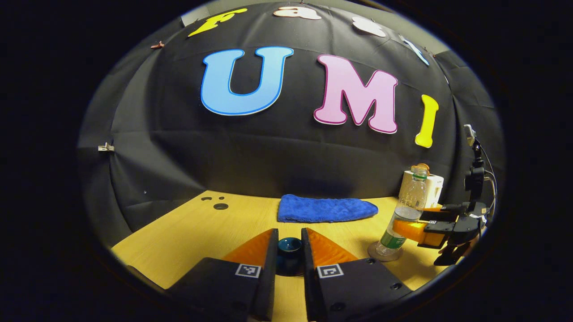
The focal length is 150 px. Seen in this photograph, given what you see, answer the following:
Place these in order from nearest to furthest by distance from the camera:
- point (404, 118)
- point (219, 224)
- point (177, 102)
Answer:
point (219, 224), point (177, 102), point (404, 118)

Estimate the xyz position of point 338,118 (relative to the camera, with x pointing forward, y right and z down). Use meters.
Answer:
(0.428, 0.171, -0.165)

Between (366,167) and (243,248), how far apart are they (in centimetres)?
52.1

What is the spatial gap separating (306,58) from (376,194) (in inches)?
27.07

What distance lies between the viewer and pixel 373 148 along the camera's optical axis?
0.460 m

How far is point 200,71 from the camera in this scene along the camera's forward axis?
0.347 metres

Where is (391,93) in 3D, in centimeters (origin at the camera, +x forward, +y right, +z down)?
(38.5, 42.2, -31.4)

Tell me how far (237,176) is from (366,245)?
0.500m

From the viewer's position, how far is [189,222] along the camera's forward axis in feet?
1.000

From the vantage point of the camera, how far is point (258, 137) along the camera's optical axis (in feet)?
1.485

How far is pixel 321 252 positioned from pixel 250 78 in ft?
1.682

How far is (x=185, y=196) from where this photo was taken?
52.9cm

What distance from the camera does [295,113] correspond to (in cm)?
42.9

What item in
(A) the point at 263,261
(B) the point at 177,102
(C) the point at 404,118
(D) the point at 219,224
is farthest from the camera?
(C) the point at 404,118

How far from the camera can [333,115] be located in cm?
42.6

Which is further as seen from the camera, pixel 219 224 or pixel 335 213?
pixel 335 213

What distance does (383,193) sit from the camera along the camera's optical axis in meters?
0.533

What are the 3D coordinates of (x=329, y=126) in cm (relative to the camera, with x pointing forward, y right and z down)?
(44.0, 14.1, -13.6)

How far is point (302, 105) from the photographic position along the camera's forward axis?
1.383ft

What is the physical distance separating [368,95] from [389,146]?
0.239m

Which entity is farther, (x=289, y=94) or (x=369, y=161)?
(x=369, y=161)

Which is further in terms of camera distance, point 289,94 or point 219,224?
point 289,94

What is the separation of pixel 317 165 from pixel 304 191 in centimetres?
12.5
